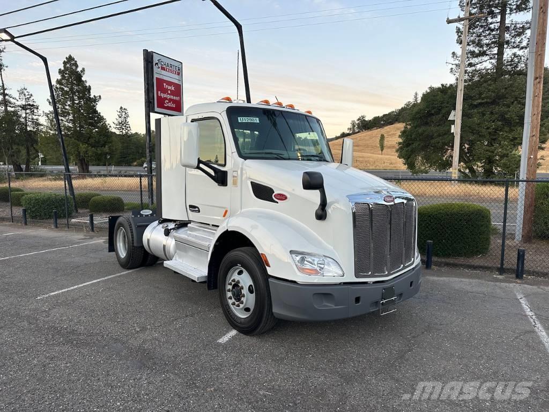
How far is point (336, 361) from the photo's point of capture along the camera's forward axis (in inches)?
138

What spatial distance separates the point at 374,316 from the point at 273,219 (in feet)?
6.15

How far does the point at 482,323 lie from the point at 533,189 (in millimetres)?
5183

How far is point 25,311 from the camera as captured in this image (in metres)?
4.68

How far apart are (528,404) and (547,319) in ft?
7.24

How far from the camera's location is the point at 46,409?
276cm

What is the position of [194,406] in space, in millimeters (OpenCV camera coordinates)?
(-612, 1528, 2809)

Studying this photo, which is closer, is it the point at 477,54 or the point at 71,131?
the point at 477,54

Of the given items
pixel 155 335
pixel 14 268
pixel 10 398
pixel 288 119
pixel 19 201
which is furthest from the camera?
pixel 19 201

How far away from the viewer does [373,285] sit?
3.57 meters

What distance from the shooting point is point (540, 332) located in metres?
4.16

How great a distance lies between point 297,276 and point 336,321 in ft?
4.30

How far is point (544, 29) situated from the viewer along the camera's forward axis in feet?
26.6

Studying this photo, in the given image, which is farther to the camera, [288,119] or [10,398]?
[288,119]

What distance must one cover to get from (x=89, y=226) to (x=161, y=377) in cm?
929

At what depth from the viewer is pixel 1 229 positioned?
11539mm

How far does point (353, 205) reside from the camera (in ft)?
11.5

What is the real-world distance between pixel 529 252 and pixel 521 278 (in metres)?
1.85

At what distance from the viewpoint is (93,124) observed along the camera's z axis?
44438 mm

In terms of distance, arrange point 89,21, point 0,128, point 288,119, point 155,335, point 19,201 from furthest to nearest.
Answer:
point 0,128 > point 19,201 > point 89,21 > point 288,119 > point 155,335

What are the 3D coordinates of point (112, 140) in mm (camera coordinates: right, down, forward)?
(-20372, -8277, 46375)

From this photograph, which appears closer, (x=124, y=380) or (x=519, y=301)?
(x=124, y=380)

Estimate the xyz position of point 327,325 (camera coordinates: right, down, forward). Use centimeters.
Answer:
(62, 139, 427)
